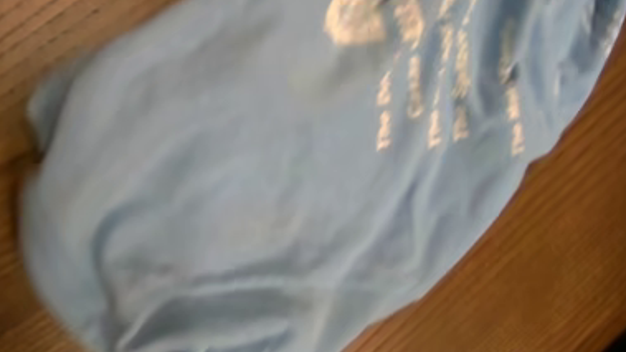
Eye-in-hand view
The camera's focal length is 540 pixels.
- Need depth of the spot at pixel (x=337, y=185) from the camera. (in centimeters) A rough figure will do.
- 31 centimeters.
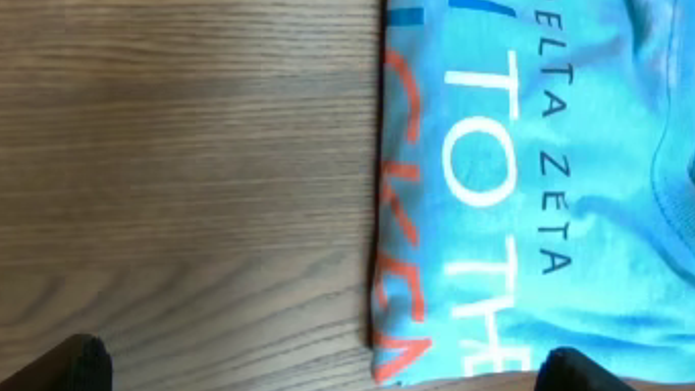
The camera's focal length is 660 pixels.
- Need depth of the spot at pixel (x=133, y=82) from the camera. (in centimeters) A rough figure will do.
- 31 centimeters.
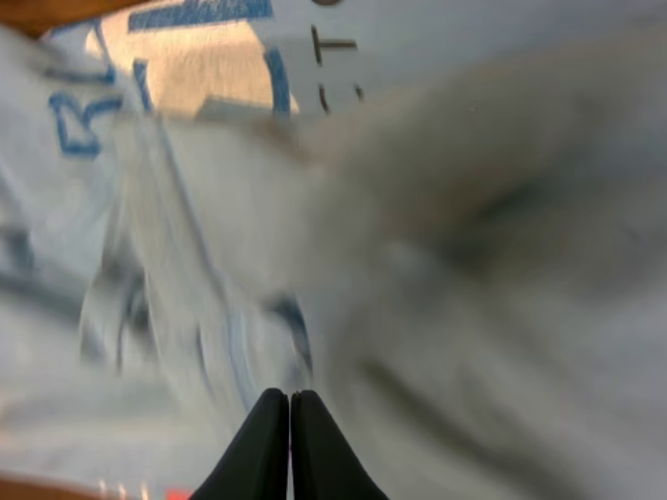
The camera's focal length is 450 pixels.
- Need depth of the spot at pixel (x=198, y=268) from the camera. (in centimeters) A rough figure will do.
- 16 centimeters.
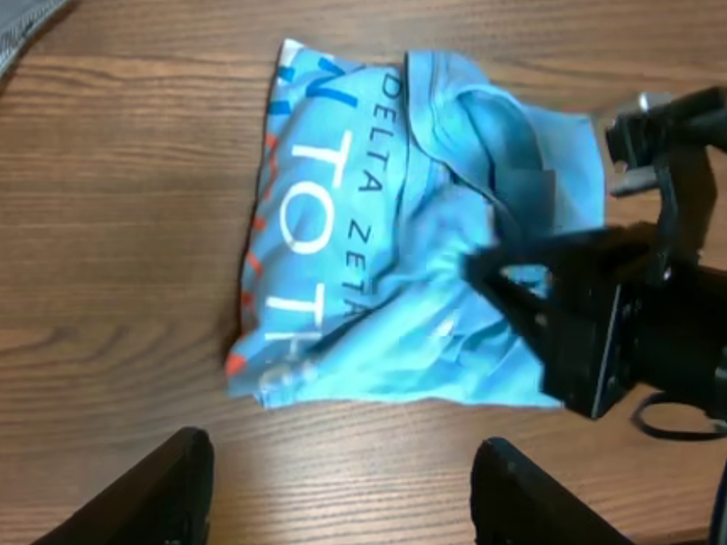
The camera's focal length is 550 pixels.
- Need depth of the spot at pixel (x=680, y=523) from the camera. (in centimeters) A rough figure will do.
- 45 centimeters.
